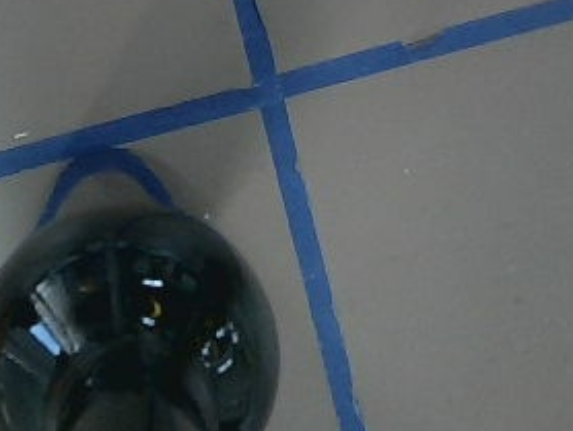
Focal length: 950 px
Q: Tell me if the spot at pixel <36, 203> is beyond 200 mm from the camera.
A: yes
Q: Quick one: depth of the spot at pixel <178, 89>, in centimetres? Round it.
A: 36 cm
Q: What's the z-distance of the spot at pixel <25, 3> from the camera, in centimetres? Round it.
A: 34 cm
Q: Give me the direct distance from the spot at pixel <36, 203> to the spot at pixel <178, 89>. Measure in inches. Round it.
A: 3 in
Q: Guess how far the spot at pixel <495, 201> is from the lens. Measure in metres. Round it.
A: 0.39 m
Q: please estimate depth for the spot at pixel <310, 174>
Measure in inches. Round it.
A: 15 in
